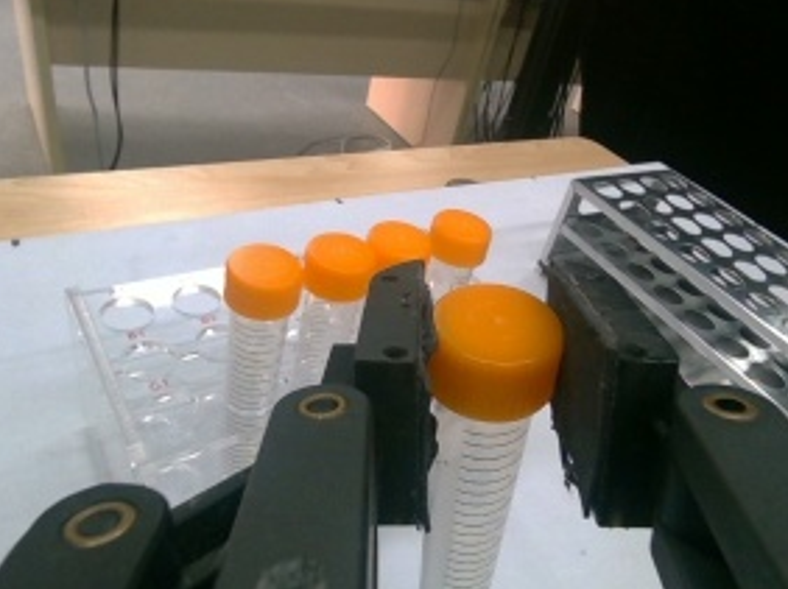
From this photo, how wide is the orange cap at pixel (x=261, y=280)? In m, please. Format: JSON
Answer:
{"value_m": 0.019}
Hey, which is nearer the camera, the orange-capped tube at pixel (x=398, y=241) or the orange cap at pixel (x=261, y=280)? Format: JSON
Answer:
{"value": "orange cap"}
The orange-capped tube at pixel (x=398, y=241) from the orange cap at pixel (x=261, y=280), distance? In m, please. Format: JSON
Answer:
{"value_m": 0.047}
